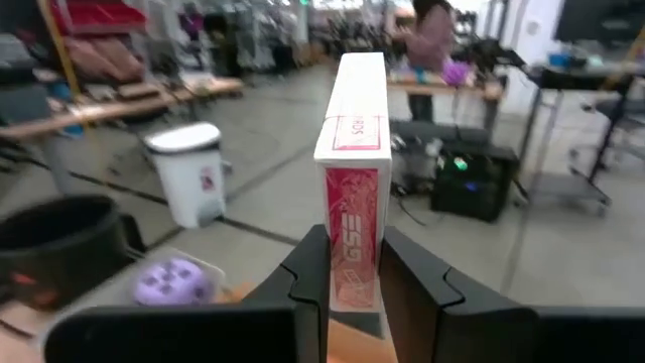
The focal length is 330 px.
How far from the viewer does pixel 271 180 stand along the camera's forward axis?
276.9cm

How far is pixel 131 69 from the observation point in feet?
10.165

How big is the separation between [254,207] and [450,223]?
4.628 ft

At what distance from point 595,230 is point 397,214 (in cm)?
131.8

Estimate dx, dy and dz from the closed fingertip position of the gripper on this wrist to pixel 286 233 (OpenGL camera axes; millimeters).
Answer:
(-249, -306, -1986)

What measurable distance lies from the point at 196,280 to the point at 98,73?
10.633 ft

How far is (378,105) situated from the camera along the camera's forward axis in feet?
0.334

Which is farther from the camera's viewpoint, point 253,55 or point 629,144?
point 253,55

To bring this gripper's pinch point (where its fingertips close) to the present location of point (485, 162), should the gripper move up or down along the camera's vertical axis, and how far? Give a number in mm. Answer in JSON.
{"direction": "up", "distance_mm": 154}

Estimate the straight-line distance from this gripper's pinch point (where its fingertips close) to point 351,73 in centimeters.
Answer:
6.7

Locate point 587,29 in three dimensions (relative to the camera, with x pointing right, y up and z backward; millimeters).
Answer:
(1833, 1067, -2239)

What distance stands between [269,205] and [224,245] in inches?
20.37

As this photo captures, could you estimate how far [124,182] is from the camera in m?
2.775

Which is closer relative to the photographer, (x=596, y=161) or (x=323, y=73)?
(x=596, y=161)

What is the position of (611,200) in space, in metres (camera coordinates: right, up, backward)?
(2.264, -0.135, -2.530)

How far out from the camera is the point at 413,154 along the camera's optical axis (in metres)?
2.736

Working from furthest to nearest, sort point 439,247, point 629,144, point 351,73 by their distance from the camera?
point 629,144 → point 439,247 → point 351,73

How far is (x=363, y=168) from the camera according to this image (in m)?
0.079

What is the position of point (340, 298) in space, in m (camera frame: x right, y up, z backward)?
(0.005, -0.039, -0.109)

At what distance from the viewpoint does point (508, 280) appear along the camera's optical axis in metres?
1.753

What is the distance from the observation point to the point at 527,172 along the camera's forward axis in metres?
2.850

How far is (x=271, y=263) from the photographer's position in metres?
1.845

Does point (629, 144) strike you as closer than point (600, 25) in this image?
No

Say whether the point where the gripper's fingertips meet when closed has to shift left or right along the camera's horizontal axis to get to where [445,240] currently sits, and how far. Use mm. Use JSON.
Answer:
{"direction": "right", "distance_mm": 776}

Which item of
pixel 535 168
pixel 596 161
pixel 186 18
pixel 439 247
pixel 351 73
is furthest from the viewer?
pixel 186 18

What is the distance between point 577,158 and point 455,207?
1.703 m

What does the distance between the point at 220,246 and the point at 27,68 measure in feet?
4.622
